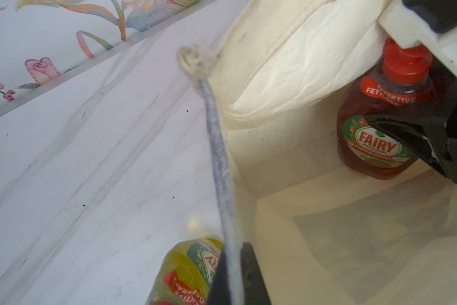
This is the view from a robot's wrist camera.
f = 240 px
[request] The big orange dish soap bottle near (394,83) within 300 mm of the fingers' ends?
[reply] Yes.
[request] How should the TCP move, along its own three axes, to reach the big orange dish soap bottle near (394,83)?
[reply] Right 116 mm / up 34 mm / forward 107 mm.
